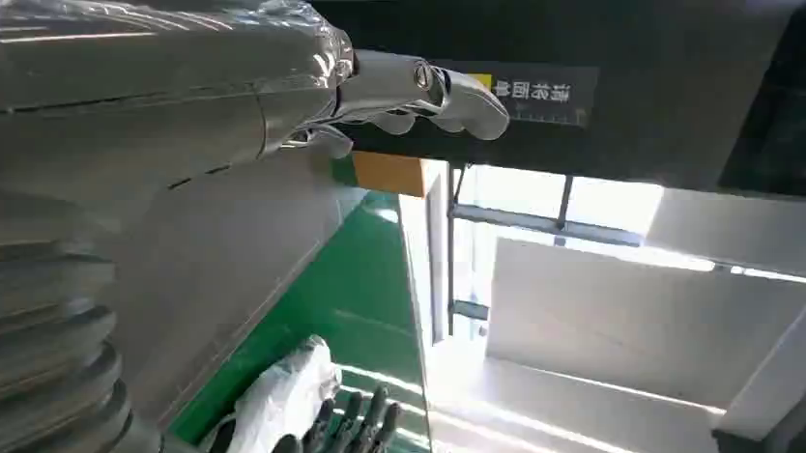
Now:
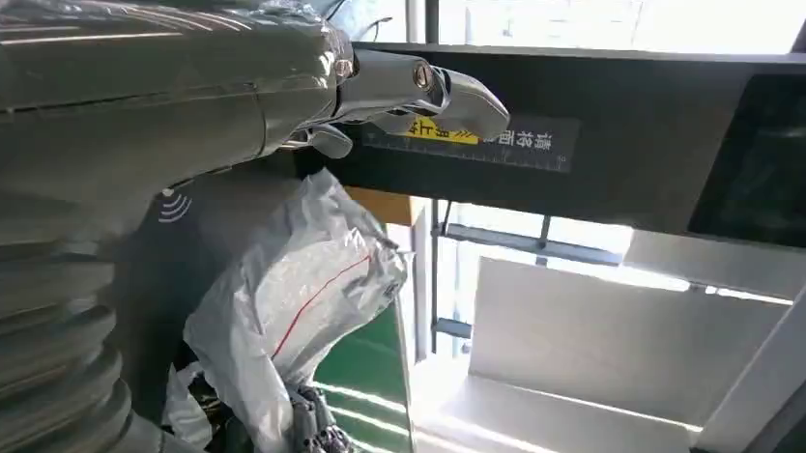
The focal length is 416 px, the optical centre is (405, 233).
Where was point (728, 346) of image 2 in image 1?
[754, 327]
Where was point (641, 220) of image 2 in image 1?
[667, 178]
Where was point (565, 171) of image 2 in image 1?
[584, 125]
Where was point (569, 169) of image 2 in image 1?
[589, 122]
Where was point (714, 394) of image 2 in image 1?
[738, 376]
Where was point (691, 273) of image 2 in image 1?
[716, 252]
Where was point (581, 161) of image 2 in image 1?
[602, 114]
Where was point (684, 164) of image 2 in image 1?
[716, 113]
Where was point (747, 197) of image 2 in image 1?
[786, 147]
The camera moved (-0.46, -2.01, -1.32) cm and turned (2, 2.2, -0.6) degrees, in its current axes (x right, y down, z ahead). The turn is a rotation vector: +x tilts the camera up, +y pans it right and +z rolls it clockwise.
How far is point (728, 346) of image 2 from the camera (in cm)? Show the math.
Same point in image 1: (754, 327)
Lens distortion: small
With the camera's turn undone = (754, 327) rotated by (-2, -2.2, 0.6) degrees = (729, 343)
Disparity in y = 343 - 346 = -3 px, too small to triangulate
Depth by eye: about 219.9 cm
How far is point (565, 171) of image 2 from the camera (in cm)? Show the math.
Same point in image 1: (584, 125)
Lens distortion: small
With the camera's turn undone = (584, 125) rotated by (-2, -2.2, 0.6) degrees = (565, 144)
Disparity in y = 144 - 171 = -27 px
Pixels from centre = 144 - 233 = -89 px
Depth = (focal length * move down - pixels from centre * move ahead) / disparity = (416 * (-2.01) - (-89) * (-1.32)) / (-27) = (-836.16 - 117.48) / (-27) = -953.64 / (-27) = 35.3 cm
